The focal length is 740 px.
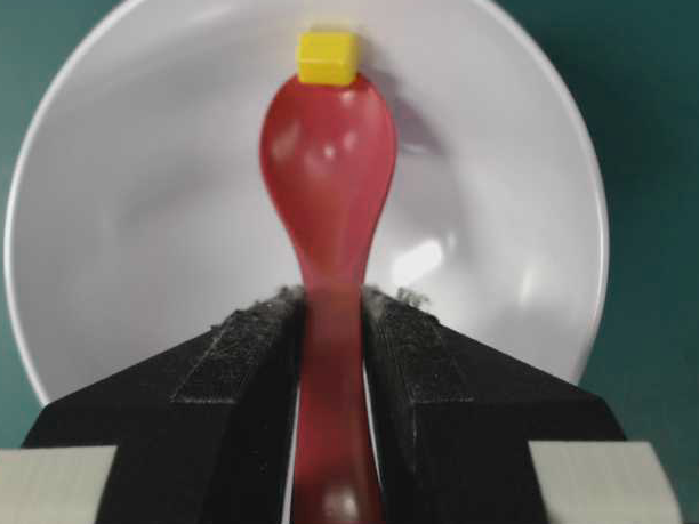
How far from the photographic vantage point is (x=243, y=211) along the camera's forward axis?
0.758 feet

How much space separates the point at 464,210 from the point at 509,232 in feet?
0.060

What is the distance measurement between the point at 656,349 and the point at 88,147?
0.589 ft

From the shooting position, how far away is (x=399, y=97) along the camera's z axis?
8.18 inches

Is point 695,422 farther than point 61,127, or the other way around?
point 695,422

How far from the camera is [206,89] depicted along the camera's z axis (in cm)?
21.0

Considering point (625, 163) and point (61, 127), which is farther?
point (625, 163)

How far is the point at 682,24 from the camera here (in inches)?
9.11

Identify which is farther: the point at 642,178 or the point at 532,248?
the point at 642,178

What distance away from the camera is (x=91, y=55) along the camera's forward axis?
0.185 metres

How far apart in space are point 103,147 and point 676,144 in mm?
171

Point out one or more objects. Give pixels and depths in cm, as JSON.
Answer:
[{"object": "bowl", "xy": [131, 219], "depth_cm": 21.4}, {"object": "yellow hexagonal prism block", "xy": [327, 57], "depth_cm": 18.9}]

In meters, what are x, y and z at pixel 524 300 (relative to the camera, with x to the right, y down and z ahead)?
(0.047, 0.010, 0.197)

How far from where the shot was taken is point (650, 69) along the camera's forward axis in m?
0.233

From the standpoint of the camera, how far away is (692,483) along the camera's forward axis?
23.1 centimetres

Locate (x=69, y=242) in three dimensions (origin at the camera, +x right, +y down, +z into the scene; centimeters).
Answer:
(-7.6, -0.5, 20.0)

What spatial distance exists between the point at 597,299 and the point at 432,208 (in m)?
0.067

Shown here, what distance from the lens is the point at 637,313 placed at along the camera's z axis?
23.5 cm
